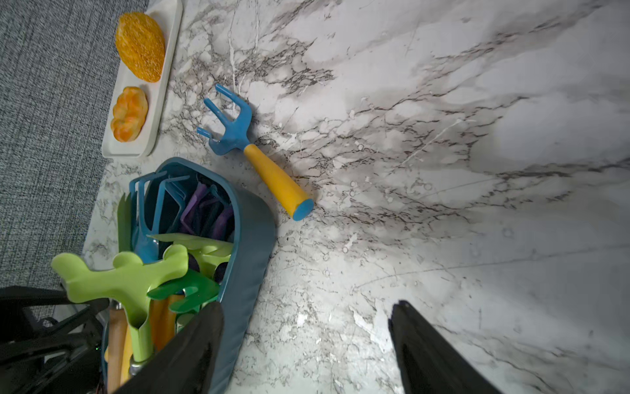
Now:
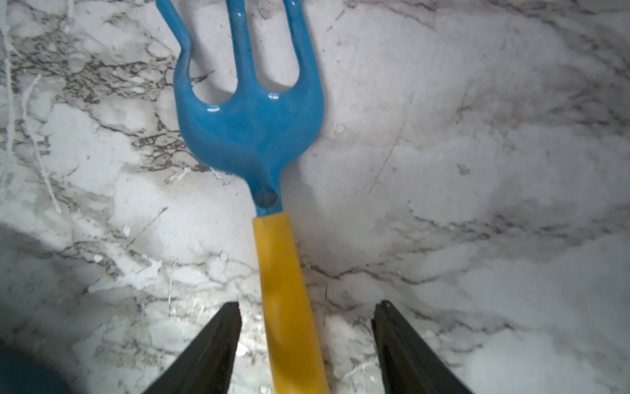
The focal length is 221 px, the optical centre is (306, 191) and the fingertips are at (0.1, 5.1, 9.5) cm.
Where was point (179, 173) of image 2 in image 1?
[303, 89]
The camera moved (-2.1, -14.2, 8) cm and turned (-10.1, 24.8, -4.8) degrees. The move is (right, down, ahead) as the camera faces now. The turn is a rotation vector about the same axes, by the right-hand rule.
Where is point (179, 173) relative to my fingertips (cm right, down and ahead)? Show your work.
Same point in image 1: (303, 89)
Lens distortion: small, but non-square pixels can throw off triangulation
Depth ≈ 12.4 cm
Right of the camera = (x - centre x) · depth / focal length = (179 - 306) · 12.4 / 221 = -7.1 cm
Down from the camera = (y - centre y) · depth / focal length = (173 - 191) · 12.4 / 221 = -1.0 cm
From the fingertips = (right, down, depth) - fingertips = (-7.1, -1.0, 12.4) - (0.1, 5.1, 9.5) = (-7.2, -6.1, 2.9) cm
Would the fingertips close on that exact spot? no
